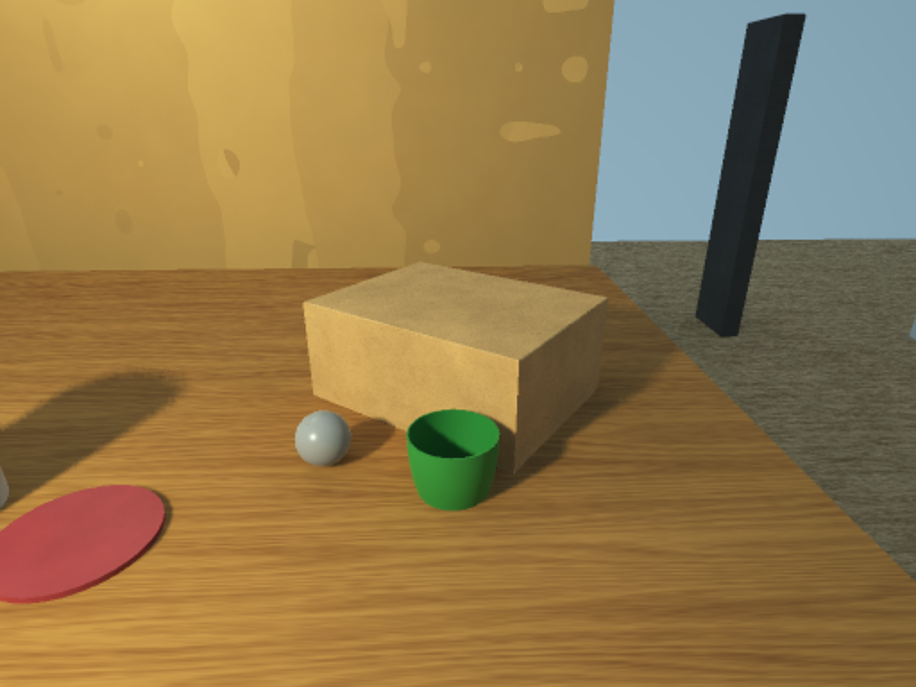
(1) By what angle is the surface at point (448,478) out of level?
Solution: around 85 degrees
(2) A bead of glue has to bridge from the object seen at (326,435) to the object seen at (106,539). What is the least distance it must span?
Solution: around 8.9 centimetres
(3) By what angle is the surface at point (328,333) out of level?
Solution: around 90 degrees
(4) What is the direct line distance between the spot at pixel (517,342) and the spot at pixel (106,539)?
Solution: around 28.3 centimetres
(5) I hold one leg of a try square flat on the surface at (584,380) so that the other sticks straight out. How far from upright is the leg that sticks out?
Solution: around 90 degrees
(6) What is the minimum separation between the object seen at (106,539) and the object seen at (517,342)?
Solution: around 15.8 centimetres
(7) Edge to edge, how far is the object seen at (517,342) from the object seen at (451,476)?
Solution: around 0.5 centimetres
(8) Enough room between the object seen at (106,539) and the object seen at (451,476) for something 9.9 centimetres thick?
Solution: yes
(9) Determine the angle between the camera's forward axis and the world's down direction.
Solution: around 67 degrees
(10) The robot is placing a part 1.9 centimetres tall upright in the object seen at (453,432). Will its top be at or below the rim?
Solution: yes
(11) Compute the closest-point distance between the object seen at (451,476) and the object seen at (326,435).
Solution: around 4.9 centimetres
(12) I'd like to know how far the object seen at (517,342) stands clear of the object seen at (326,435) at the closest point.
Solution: around 4.5 centimetres
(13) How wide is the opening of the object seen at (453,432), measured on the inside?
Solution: around 5.9 centimetres
